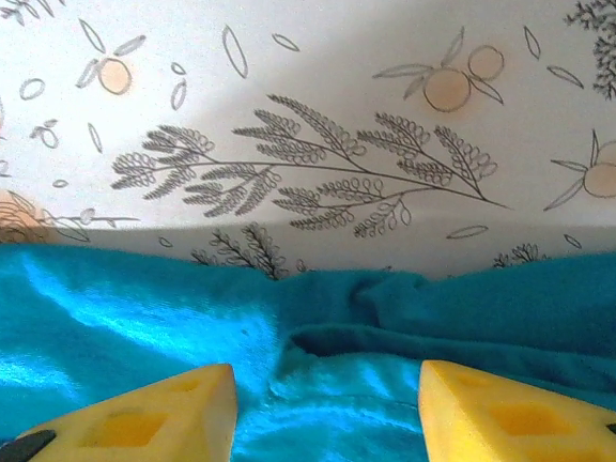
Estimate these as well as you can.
The photo places pixel x=535, y=278 at a depth of 4 inches.
The camera sees pixel x=415, y=126 at a depth of 4 inches.
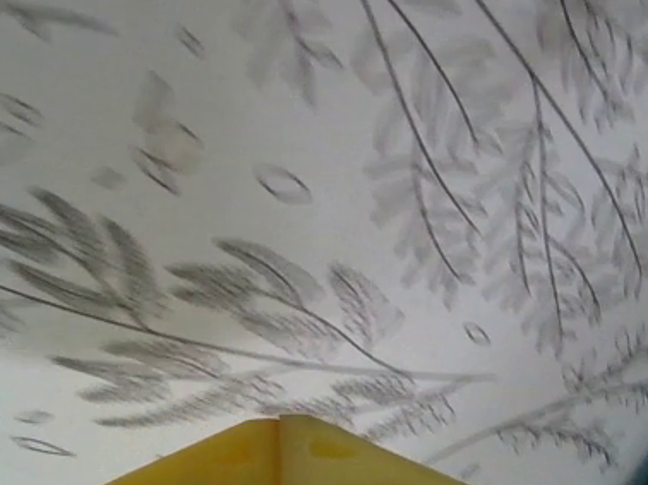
The photo places pixel x=302, y=261 at a depth of 4 inches.
The camera sees pixel x=342, y=383 at a depth of 5 inches.
